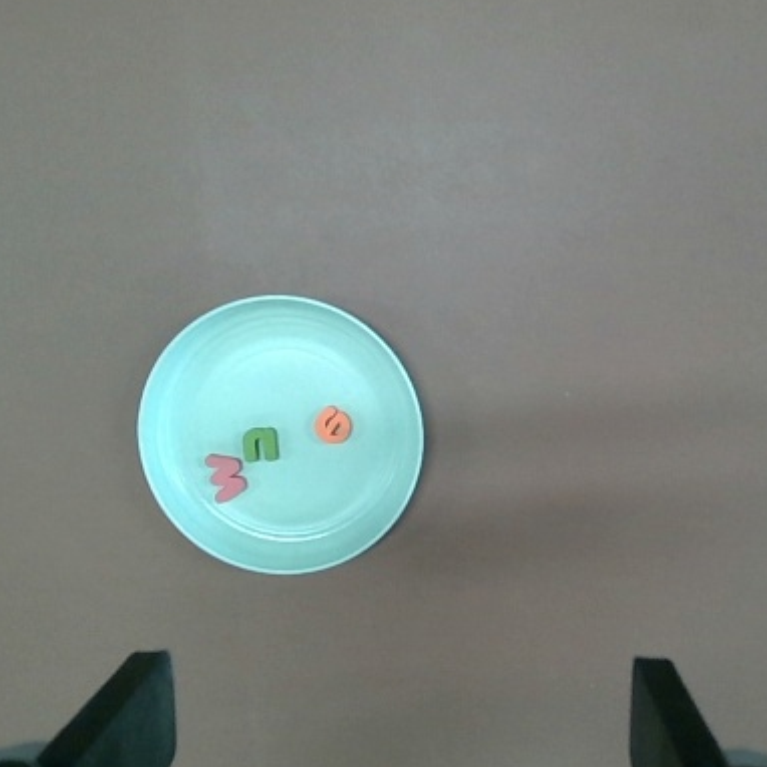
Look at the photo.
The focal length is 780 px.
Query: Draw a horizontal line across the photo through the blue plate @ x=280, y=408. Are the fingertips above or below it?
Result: Below.
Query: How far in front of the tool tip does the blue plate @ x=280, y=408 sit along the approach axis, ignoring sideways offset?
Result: Around 39.9cm.
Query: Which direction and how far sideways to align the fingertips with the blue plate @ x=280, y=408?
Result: Left by 11.5cm.
